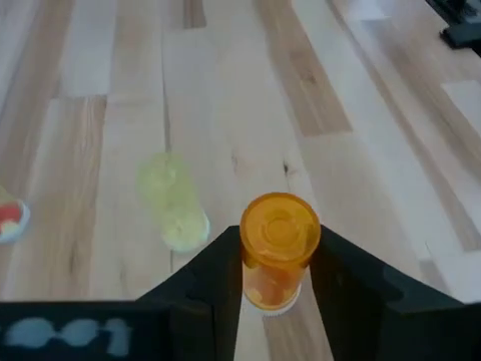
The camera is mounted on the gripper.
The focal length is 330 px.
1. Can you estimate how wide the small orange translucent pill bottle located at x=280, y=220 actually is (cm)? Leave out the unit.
2.0
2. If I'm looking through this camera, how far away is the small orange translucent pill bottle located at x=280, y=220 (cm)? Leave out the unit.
9.4
